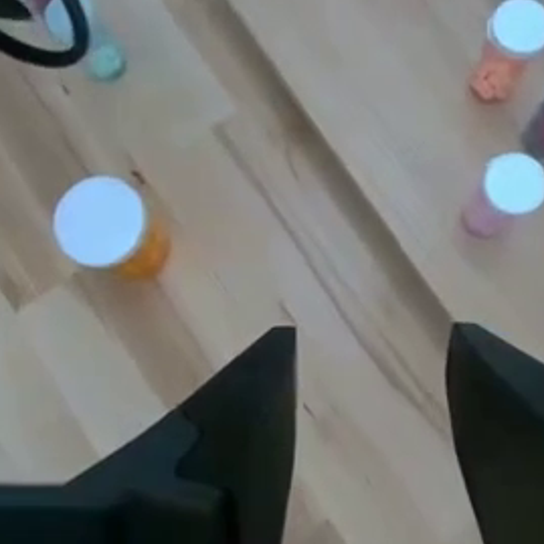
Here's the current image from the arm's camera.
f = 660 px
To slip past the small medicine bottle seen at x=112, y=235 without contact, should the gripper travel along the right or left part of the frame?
Right.
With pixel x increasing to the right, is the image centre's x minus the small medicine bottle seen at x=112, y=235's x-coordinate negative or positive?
Positive.
